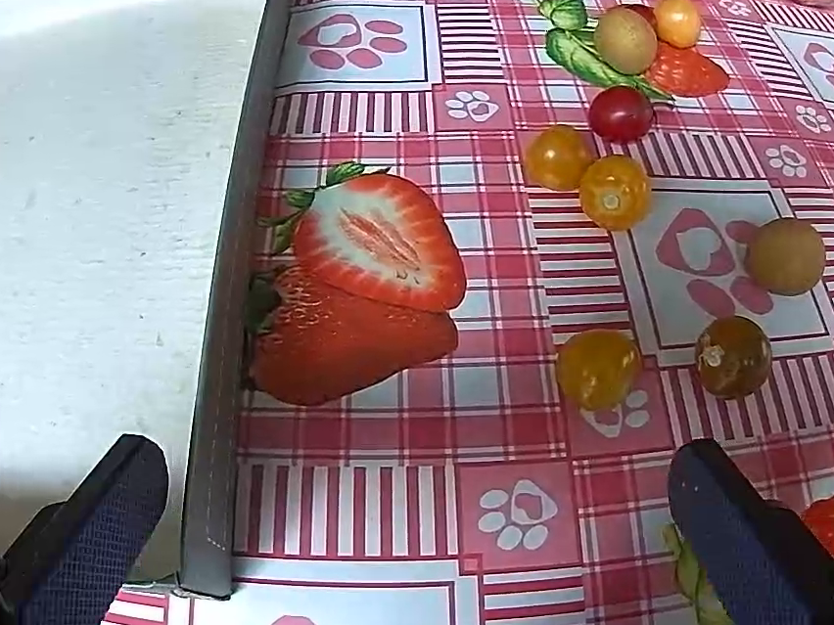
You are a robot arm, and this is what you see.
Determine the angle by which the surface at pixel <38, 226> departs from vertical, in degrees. 89
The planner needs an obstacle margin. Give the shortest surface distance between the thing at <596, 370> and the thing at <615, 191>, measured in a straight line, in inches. 1.7
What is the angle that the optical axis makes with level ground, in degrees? 59
